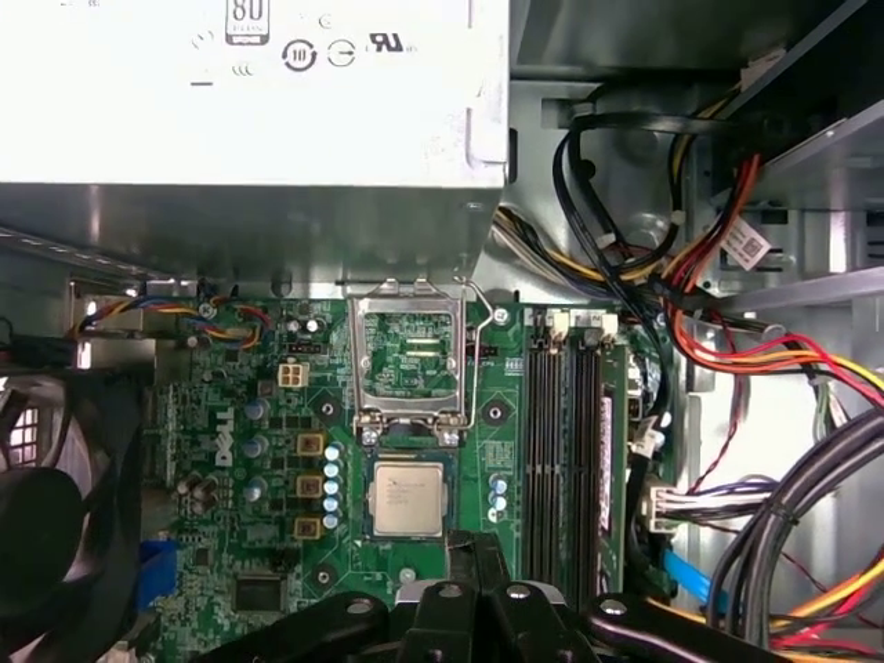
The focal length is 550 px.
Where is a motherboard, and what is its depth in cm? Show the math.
Location: (311, 496)
Edges: (168, 481), (625, 475)
Apparent size = sqrt((625 - 168)**2 + (481 - 475)**2) = 457 px
Real size ~ 19.8 cm
Distance from the camera = focal length * real size / apparent size = 550 * 19.8 / 457 = 23.8 cm
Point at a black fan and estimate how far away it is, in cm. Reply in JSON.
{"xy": [69, 496], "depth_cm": 15.9}
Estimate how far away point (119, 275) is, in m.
0.23
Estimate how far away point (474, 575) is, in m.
0.12
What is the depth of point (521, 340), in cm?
24.6
